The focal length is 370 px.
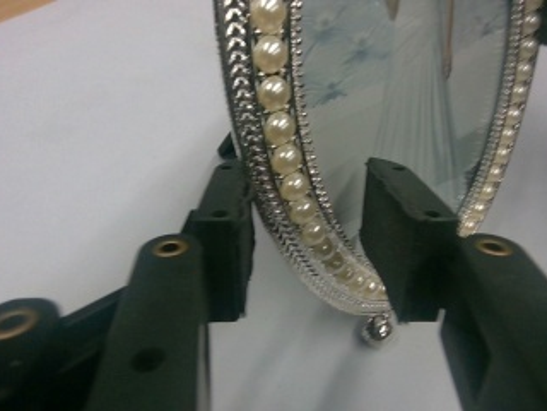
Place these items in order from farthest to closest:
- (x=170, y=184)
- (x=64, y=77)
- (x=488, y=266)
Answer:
1. (x=64, y=77)
2. (x=170, y=184)
3. (x=488, y=266)

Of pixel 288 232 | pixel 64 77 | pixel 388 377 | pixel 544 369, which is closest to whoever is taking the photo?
pixel 544 369

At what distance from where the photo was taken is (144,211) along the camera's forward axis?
185 millimetres

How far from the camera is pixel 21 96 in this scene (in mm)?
243

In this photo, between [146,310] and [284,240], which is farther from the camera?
[284,240]

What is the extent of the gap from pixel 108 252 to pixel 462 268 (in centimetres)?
14.9

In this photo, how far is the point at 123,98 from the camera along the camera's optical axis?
0.812 feet

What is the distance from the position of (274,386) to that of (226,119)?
0.163m

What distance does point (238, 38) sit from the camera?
0.264ft

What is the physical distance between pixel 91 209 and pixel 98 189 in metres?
0.014

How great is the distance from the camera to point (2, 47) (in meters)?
0.284

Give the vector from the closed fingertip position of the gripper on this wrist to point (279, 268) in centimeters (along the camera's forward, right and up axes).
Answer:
(6.0, -0.5, -3.3)

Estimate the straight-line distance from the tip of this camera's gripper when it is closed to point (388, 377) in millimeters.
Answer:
84

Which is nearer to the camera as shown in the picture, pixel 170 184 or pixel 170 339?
pixel 170 339

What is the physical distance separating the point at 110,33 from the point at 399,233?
31.6 cm

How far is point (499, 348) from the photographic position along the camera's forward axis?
54 mm

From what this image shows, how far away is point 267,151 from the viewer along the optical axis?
8.7 centimetres

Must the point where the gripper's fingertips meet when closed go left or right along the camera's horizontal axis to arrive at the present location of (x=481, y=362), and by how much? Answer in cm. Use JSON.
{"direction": "right", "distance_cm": 2.5}

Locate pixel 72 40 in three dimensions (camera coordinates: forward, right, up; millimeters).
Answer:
(298, -159, 131)

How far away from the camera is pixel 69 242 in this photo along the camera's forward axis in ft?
0.562

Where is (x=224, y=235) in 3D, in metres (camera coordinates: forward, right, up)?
(0.078, -0.010, -0.006)

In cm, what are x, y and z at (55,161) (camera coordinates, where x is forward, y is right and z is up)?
(20.6, -11.9, 2.4)

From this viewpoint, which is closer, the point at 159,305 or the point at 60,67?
the point at 159,305

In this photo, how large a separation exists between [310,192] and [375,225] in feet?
0.062

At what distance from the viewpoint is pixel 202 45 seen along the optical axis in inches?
11.91

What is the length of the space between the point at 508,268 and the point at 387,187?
0.032 m

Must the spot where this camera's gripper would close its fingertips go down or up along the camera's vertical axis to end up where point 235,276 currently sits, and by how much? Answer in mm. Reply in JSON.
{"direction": "down", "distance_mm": 20}
